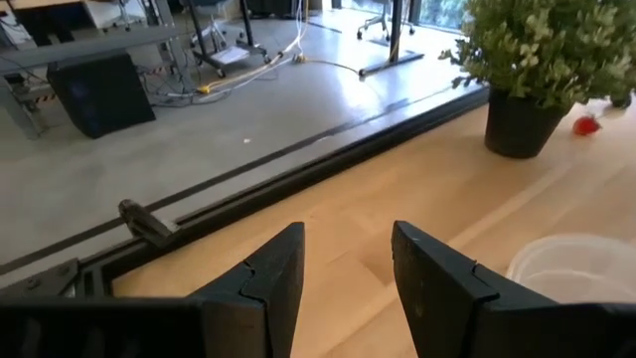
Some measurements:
Let me know the depth of point (330,272). Roughly is fine. Don't use digits.
eleven inches
Tell me the distance between point (417,89) and point (326,87). Roughly is fine. Don't use digits.
thirty inches
From this vantage point, how far off is point (166,14)? Roughly is fine. Don't use digits.
one hundred one inches
